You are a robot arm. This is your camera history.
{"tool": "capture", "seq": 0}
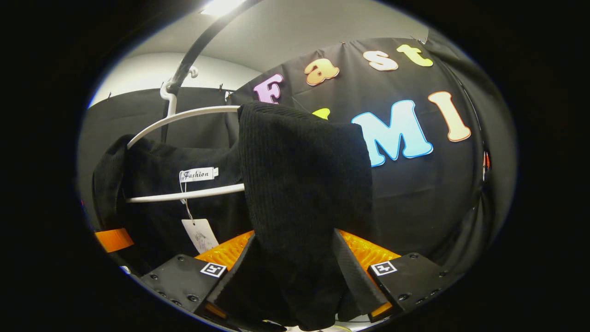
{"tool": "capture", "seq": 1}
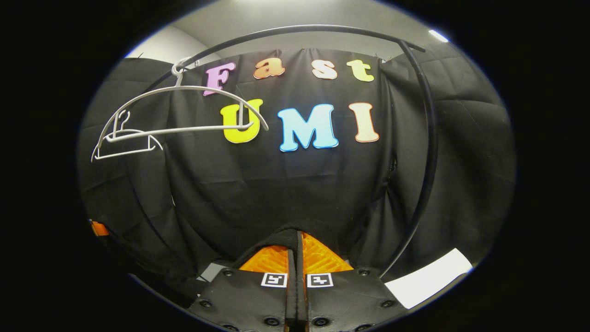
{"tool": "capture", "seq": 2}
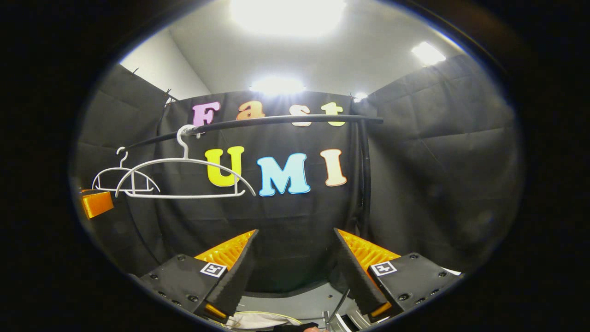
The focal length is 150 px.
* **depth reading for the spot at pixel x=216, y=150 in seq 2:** 38 inches.
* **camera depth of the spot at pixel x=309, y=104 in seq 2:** 47 inches.
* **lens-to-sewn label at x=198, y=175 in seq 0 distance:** 5 inches.
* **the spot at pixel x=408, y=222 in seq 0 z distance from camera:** 18 inches.
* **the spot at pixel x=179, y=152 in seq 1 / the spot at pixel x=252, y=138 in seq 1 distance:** 23 inches.
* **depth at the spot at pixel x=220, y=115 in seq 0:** 44 inches.
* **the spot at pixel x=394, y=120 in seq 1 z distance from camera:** 30 inches.
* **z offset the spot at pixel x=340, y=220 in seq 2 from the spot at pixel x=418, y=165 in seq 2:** 14 inches.
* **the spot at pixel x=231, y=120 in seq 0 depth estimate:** 43 inches.
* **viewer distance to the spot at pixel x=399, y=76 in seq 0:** 19 inches.
